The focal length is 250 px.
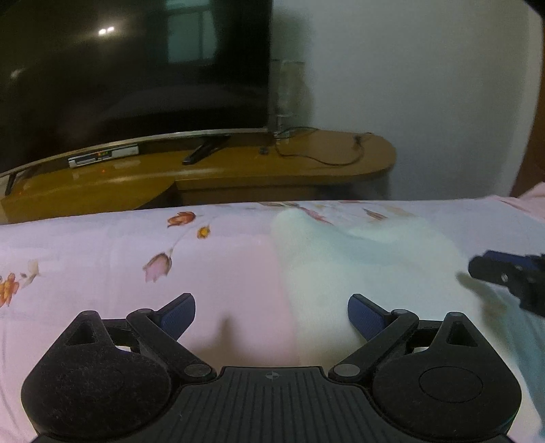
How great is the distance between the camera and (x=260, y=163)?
0.66 m

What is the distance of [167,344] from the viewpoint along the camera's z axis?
0.241ft

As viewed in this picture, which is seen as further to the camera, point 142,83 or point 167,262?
point 142,83

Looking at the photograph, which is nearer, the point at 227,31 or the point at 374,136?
the point at 227,31

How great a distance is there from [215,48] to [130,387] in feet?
2.36

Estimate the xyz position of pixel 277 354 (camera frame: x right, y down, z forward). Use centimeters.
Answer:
(0.4, 9.1, 18.2)

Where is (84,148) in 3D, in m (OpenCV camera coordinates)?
(-0.597, -0.277, 0.619)

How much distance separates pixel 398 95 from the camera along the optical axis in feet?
2.81

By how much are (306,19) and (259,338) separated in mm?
975

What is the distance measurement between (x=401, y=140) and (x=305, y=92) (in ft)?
1.59

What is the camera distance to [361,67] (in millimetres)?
786

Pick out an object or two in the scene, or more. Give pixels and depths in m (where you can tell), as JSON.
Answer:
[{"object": "bed", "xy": [102, 272], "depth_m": 0.229}, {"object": "garment", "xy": [358, 266]}]

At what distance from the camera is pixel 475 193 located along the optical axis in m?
1.20

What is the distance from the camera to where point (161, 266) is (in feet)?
0.81

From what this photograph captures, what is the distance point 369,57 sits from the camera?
29.82 inches

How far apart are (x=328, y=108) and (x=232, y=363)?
3.151 feet

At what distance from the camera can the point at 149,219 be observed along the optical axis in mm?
309

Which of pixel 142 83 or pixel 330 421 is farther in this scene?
pixel 142 83
